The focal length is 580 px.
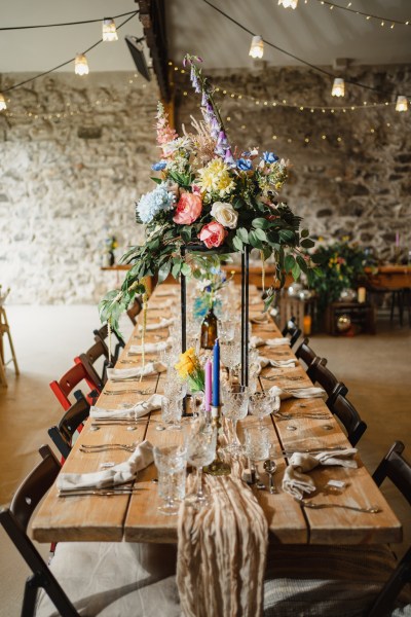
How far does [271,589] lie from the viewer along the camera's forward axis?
1.87m

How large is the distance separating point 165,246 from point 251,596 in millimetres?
1250

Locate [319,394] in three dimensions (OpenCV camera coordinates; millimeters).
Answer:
(515, 389, 2650)

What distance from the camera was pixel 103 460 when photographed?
201 cm

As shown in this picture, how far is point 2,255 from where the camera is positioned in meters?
8.95

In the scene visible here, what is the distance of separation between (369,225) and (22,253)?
5287 mm

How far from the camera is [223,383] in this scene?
241cm

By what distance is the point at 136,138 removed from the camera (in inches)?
341

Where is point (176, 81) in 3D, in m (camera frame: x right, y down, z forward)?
(-0.43, -3.32, 8.57)

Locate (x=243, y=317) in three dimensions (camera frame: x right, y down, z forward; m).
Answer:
(0.15, 0.03, 2.28)

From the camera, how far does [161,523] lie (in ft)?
5.21

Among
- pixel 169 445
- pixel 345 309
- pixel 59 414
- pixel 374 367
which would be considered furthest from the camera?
pixel 345 309

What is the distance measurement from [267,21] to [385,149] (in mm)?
2779

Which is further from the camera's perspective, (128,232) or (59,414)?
(128,232)

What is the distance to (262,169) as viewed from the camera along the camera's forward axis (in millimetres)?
2262

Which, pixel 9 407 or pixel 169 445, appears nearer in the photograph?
pixel 169 445

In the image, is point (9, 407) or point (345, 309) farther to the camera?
point (345, 309)

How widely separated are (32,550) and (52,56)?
7.43 meters

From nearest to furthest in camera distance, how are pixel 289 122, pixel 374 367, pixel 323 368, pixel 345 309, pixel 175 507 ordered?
pixel 175 507
pixel 323 368
pixel 374 367
pixel 345 309
pixel 289 122

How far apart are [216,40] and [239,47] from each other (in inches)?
15.4

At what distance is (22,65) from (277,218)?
7.26 metres

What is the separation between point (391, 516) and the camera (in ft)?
5.30

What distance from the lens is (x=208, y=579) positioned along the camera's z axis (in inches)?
61.8
